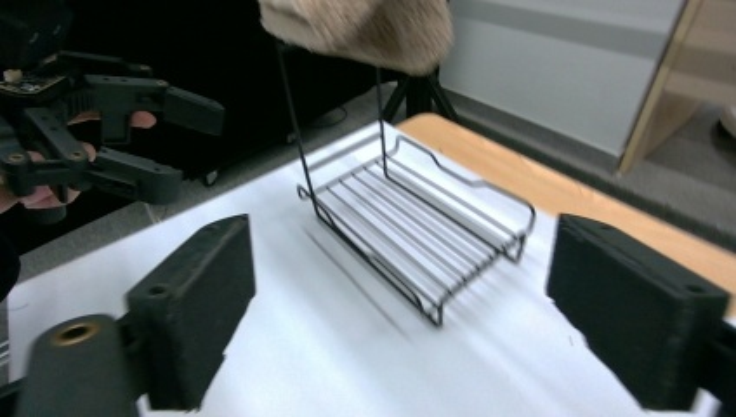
Depth to pixel x=677, y=52, please. Answer in meters. No need to be exact. -> ~1.08 meters
How far is pixel x=467, y=341 from me, looking through this camera? Answer in meters. No need to be exact. -> ~0.31 meters
How far away from the viewer does pixel x=47, y=26 sit? Answer in meters. No need to be exact. -> ~0.21 meters
Depth to pixel x=585, y=103, please. Answer in meters. No need to be exact. -> ~1.34 meters
